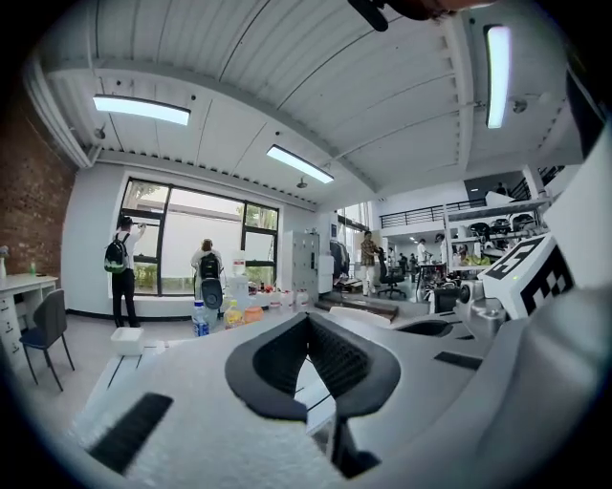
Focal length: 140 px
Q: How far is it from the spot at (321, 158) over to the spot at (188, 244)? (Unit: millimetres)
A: Close to 3006 mm.
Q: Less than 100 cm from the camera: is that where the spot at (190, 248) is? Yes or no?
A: no
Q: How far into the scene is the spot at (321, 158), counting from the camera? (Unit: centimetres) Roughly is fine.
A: It's 226 cm away.
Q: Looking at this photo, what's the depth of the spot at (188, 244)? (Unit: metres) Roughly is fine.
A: The depth is 2.45 m.
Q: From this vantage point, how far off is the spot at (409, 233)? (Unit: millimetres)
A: Roughly 3958 mm from the viewpoint.
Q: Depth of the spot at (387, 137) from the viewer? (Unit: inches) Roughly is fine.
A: It's roughly 65 in from the lens.
